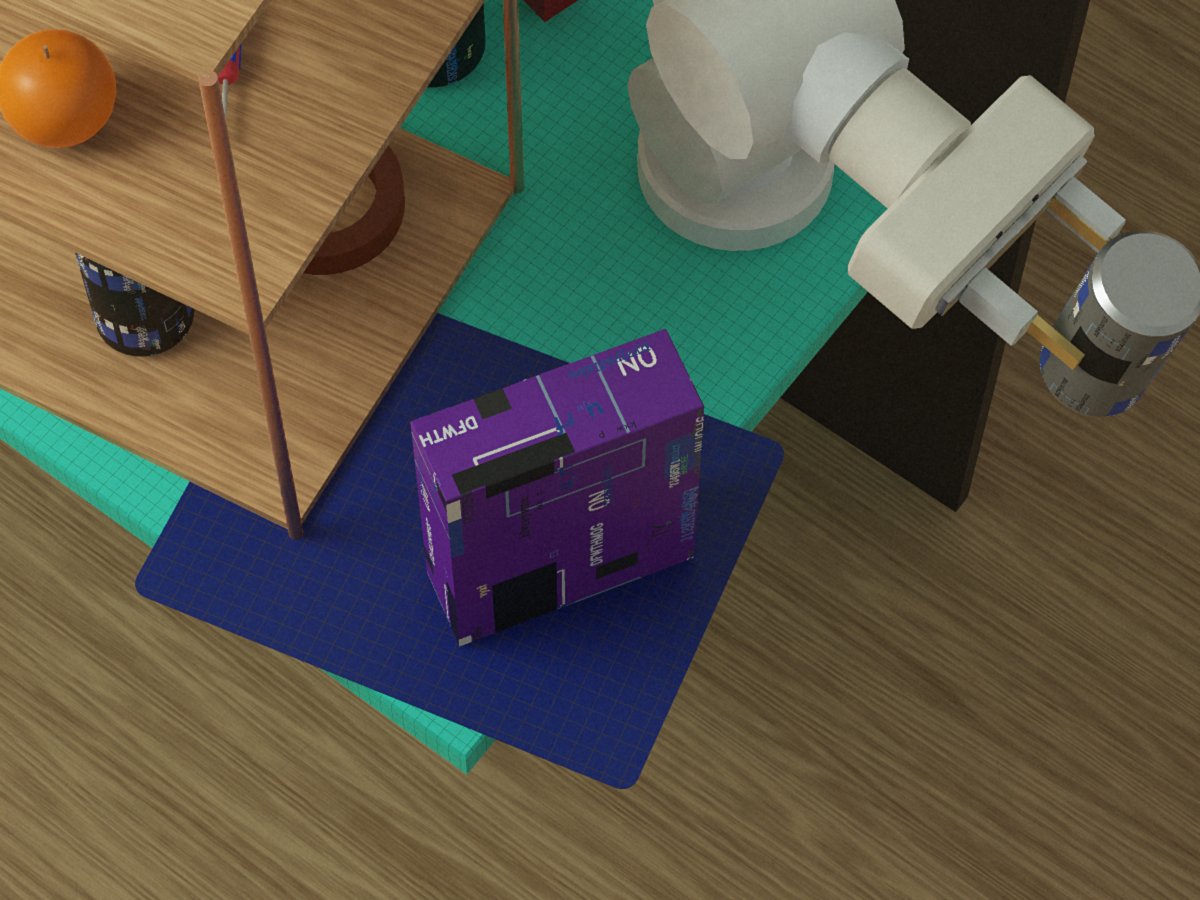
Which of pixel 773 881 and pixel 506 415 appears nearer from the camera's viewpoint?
pixel 506 415

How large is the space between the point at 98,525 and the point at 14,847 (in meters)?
0.317

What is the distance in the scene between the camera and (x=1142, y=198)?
9.779 ft

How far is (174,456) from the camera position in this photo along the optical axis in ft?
6.619

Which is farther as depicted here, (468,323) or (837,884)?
(837,884)

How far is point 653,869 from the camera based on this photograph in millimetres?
2661

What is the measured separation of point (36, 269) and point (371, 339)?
237 mm

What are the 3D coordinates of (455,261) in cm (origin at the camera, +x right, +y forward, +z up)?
(-9.9, 208.8, 12.9)

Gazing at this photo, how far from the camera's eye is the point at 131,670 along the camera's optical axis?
274.6cm

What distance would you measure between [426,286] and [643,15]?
276 millimetres

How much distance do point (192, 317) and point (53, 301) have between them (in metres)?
0.098

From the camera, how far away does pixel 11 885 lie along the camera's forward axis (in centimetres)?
265.2

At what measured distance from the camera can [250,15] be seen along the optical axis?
155.5 cm

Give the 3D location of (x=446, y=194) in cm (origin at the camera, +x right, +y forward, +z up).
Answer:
(-10.6, 211.2, 17.7)

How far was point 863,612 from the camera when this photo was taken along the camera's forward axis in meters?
2.775

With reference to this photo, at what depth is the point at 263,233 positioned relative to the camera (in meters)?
1.796

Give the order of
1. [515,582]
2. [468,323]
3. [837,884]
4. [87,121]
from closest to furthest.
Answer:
[87,121] → [515,582] → [468,323] → [837,884]

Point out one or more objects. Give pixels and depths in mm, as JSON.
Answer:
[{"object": "box", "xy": [560, 485], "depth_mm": 1822}]
